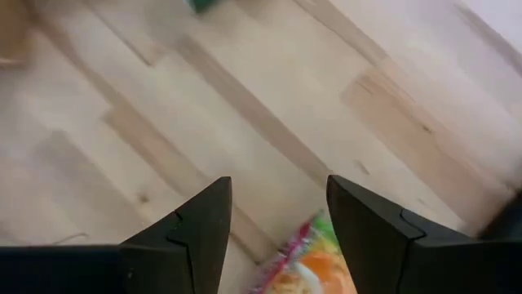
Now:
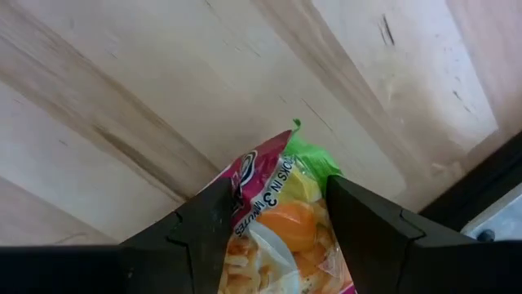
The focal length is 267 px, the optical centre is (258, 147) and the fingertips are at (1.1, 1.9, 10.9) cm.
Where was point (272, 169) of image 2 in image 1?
[305, 232]
